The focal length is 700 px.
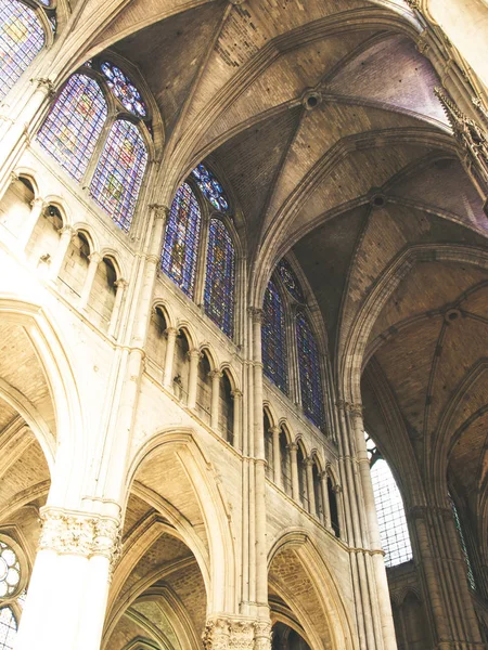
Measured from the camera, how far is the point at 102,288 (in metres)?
12.0

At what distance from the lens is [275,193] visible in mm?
18062

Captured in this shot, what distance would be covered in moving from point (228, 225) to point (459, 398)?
33.1 feet

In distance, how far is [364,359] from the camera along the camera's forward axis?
20.2 meters

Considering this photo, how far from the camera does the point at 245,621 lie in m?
10.8

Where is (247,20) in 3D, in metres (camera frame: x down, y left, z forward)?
(-7.00, -0.09, 16.12)

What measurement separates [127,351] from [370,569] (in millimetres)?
7637

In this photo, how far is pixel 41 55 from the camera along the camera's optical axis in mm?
12867

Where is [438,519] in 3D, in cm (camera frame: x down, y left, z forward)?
(572, -572, 2066)

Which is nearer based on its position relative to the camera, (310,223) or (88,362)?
(88,362)

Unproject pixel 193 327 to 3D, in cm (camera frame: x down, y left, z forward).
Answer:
(5, 99, 1385)

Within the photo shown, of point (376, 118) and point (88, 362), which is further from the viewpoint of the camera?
point (376, 118)

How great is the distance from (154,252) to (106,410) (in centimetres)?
393

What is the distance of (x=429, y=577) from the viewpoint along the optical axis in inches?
754

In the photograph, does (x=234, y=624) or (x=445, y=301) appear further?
(x=445, y=301)

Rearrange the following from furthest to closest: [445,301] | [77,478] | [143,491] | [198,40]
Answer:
[445,301]
[198,40]
[143,491]
[77,478]

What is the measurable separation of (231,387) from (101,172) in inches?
195

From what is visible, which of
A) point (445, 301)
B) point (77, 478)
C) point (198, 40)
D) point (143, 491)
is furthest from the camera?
point (445, 301)

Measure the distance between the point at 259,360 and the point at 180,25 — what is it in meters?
7.83

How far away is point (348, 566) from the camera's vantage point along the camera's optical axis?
15.0m

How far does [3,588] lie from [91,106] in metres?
10.0

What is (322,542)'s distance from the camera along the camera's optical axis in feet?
47.5

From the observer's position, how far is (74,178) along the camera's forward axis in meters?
12.7
